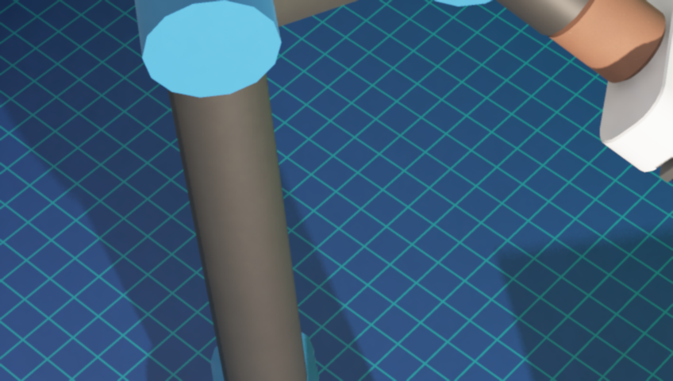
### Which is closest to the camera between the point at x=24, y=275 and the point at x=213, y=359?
the point at x=213, y=359

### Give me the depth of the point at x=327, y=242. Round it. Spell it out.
one hundred thirty-four centimetres

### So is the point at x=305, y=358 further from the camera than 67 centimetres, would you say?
yes

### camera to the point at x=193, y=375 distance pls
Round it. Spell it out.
one hundred twenty-seven centimetres

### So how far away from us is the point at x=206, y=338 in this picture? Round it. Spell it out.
one hundred twenty-nine centimetres

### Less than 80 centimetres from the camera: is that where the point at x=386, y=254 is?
no

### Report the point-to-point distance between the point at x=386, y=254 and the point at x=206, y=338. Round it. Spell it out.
thirteen centimetres

